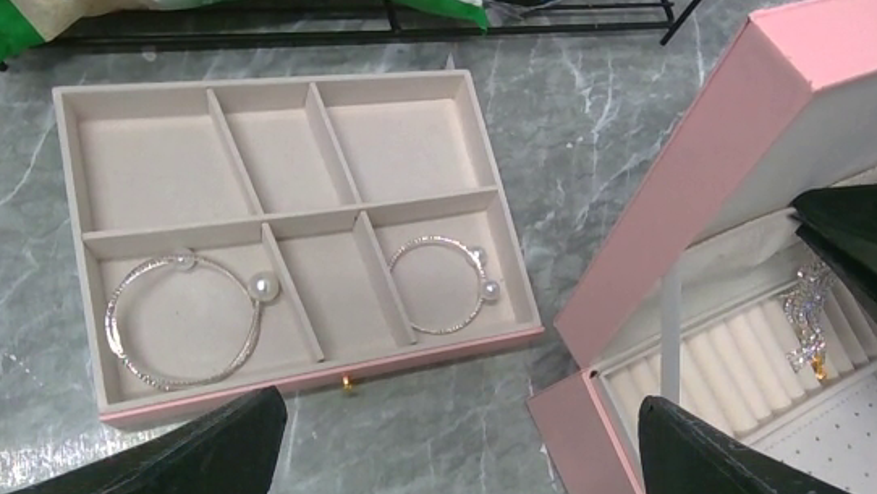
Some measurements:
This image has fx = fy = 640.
### How far does the beige tray at (324, 374) sit to either side of the jaws?
74 mm left.

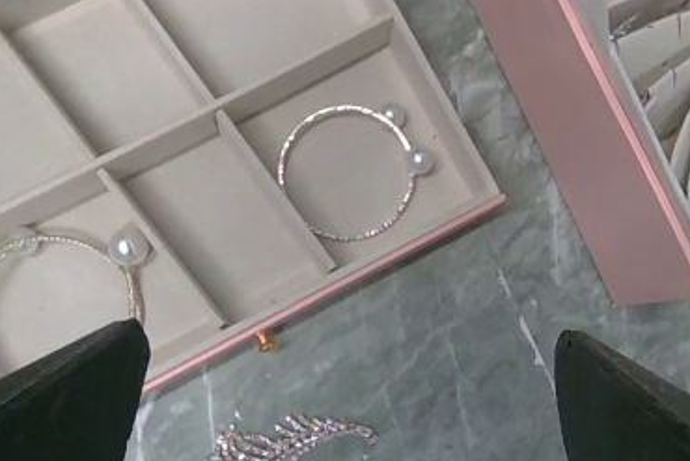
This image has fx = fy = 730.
### How far does the beige compartment tray at (146, 140) sit to either side of the jaws?
84 mm left.

